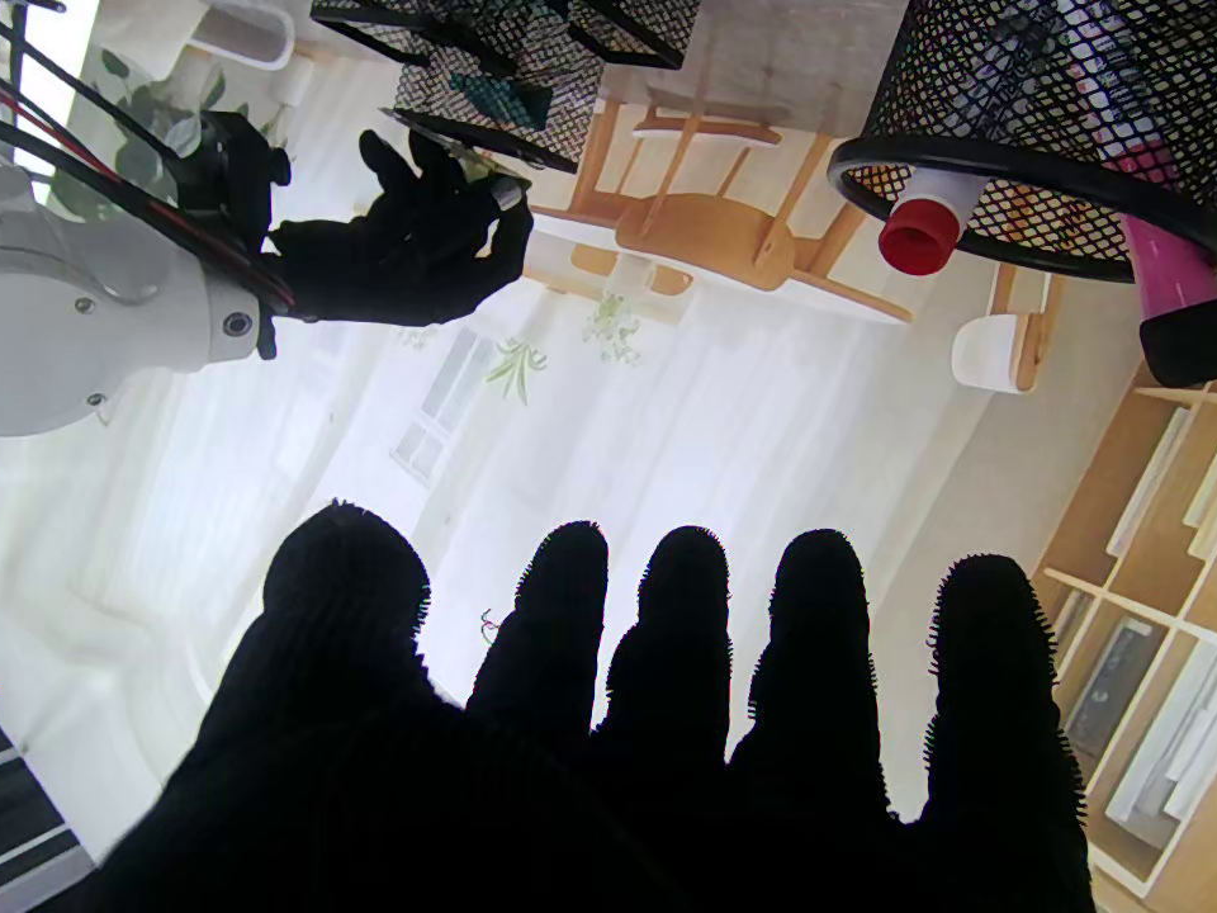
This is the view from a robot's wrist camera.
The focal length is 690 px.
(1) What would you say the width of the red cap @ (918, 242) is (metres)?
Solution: 0.014
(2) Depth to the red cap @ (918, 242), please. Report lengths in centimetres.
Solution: 13.7
